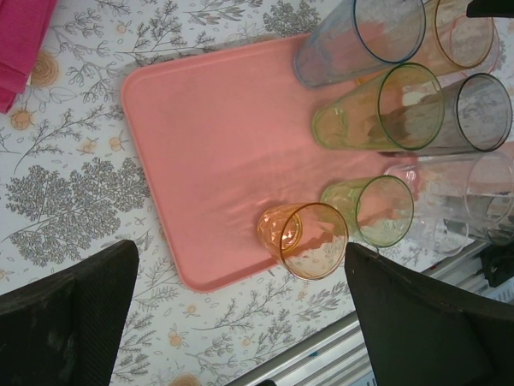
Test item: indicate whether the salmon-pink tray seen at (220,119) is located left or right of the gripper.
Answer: Left!
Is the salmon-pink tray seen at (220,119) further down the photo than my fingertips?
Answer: No.
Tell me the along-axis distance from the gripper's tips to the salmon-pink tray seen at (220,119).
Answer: The salmon-pink tray seen at (220,119) is 25.8 cm ahead.
